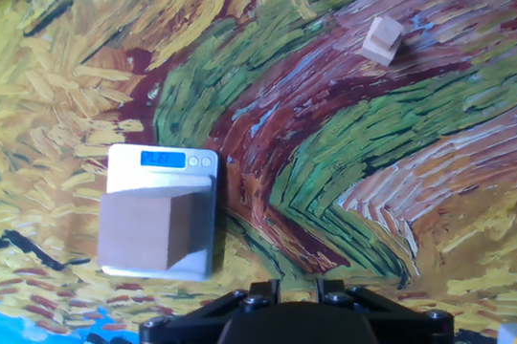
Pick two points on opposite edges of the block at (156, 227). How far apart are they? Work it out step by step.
Physical size: about 7.3 cm
Opposite edges: (100, 224), (189, 230)
Size in the image = sqrt((189 - 100)^2 + (230 - 224)^2) = 89 px
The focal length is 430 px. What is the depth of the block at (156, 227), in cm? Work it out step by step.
Depth = focal length * physical size / size in the image = 430 * 7.3 / 89 = 35.3 cm
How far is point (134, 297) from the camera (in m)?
0.425
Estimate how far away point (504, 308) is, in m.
0.408
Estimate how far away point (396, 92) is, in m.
0.410
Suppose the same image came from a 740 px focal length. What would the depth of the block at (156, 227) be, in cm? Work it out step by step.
Depth = focal length * physical size / size in the image = 740 * 7.3 / 89 = 60.7 cm
